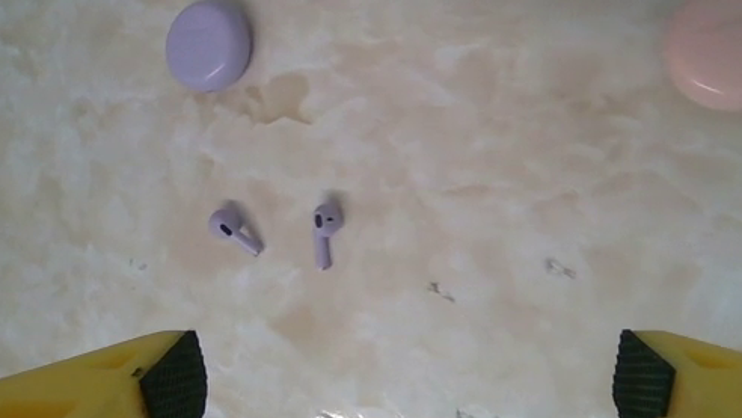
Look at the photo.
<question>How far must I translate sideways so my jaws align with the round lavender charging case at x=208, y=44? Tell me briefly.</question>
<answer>That's 0.103 m to the left.</answer>
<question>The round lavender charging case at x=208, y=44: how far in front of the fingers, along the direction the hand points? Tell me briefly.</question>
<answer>That'd be 0.229 m.</answer>
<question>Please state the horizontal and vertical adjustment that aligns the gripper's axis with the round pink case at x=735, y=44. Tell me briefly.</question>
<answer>Jog 0.118 m to the right and 0.010 m up.</answer>
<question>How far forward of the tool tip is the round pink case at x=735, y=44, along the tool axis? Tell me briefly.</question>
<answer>0.136 m.</answer>
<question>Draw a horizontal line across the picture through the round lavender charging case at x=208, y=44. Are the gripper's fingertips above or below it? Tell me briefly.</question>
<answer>In the picture, the gripper's fingertips are below the round lavender charging case at x=208, y=44.</answer>
